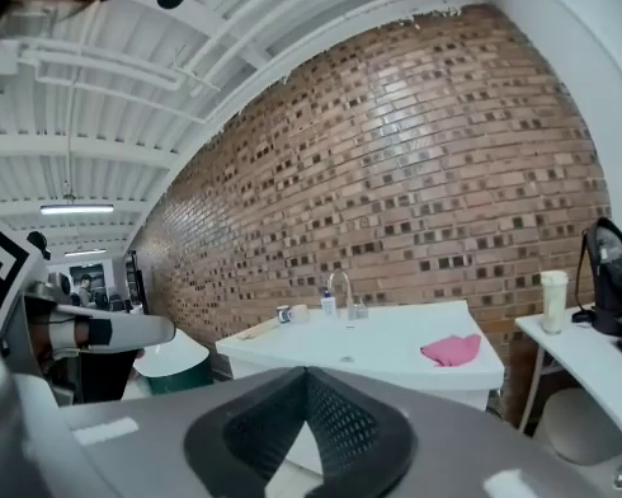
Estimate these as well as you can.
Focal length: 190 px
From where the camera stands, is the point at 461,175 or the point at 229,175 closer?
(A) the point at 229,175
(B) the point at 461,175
(B)
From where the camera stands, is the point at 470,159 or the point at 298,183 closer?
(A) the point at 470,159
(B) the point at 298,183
(A)
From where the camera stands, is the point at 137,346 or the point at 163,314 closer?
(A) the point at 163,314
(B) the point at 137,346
(B)
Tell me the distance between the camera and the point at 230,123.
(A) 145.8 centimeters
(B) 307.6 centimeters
(A)
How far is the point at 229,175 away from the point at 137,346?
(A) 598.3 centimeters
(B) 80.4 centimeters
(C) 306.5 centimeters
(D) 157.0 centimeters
(D)
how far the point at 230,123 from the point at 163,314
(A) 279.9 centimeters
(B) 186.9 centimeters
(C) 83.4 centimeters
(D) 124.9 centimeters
(A)
